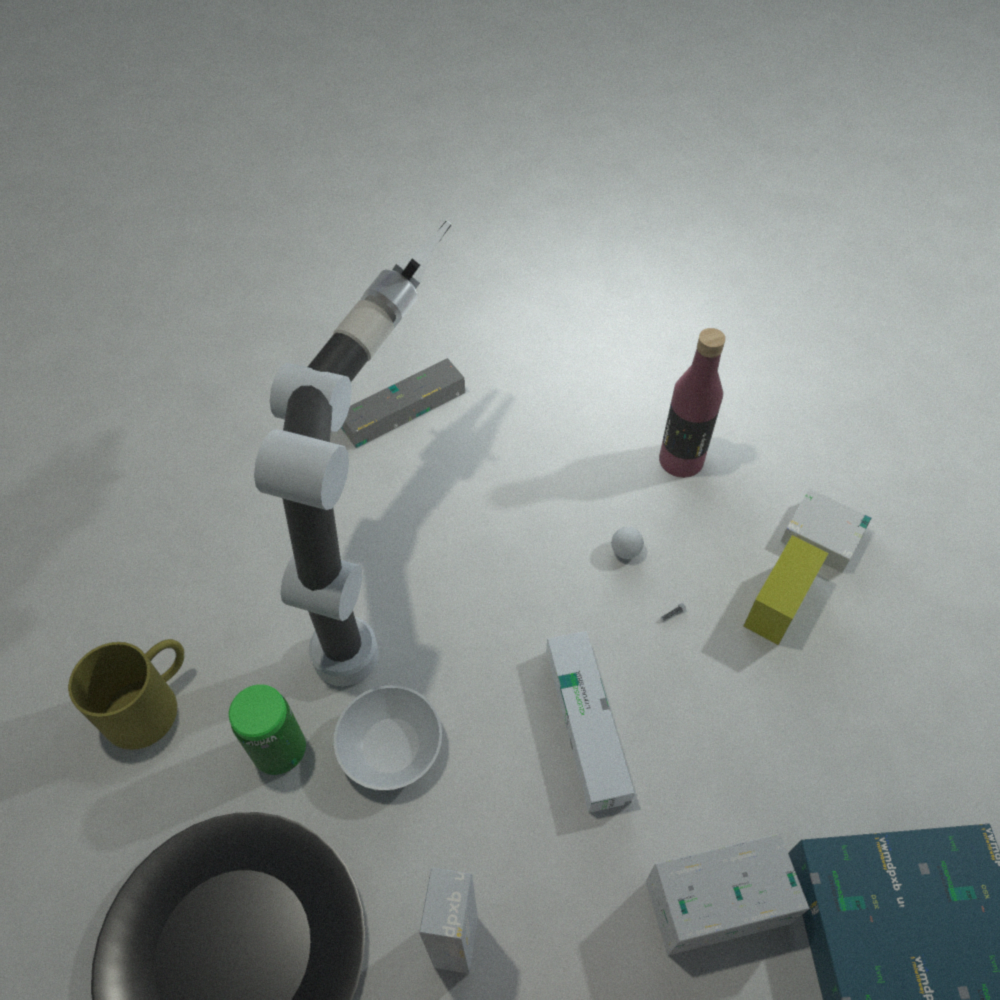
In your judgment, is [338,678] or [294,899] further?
[338,678]

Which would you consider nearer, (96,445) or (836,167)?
(96,445)

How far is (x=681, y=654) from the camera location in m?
1.098

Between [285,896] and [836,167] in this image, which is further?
[836,167]

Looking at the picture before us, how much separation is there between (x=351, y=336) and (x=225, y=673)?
0.422 metres

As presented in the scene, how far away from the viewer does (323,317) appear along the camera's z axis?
4.631ft

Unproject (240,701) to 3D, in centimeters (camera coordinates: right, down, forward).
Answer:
(-26.1, 20.2, 94.6)

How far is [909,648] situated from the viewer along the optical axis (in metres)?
1.100

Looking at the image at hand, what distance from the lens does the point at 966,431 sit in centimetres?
128.0

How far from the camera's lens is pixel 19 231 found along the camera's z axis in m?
1.527

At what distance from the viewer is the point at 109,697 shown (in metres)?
1.064

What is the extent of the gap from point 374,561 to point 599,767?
379mm

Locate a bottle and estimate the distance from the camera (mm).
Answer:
[694, 409], 1127 mm

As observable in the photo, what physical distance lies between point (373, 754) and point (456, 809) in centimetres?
10.9

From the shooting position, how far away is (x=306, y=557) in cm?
88.9

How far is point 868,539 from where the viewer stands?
3.886 feet

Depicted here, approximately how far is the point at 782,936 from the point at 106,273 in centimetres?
130.5

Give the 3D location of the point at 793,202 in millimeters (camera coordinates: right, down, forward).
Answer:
(484, -491, 1553)
